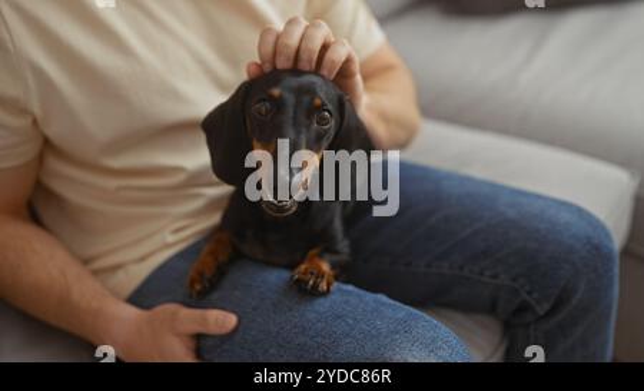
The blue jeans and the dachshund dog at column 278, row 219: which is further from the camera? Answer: The blue jeans
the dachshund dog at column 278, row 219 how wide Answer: Approximately 0.17 meters
